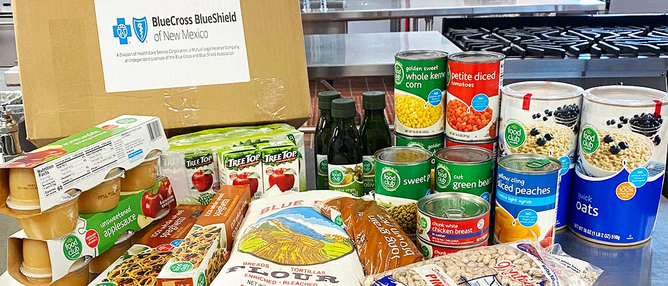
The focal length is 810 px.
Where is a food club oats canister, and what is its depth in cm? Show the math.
Pixel: (543, 128)
Endpoints: (527, 82), (566, 224)
Size in the image = √((566 - 527)² + (224 - 82)²) = 147 px
Physical size ≈ 18.7 cm
Distance = focal length × physical size / size in the image = 810 × 18.7 / 147 = 103.0 cm
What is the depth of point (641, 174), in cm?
100.1
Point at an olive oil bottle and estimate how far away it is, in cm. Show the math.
Pixel: (373, 134)
Endpoints: (367, 193), (375, 91)
Size in the image = √((375 - 367)² + (193 - 91)²) = 102 px
Physical size ≈ 14.9 cm
Distance = focal length × physical size / size in the image = 810 × 14.9 / 102 = 118.3 cm
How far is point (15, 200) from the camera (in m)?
0.91
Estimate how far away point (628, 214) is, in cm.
103.1
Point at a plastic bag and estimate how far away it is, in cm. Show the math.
Pixel: (371, 233)
Endpoints: (329, 199), (409, 263)
Size in the image = √((409 - 329)² + (263 - 199)²) = 102 px
Physical size ≈ 12.5 cm
Distance = focal length × physical size / size in the image = 810 × 12.5 / 102 = 99.3 cm
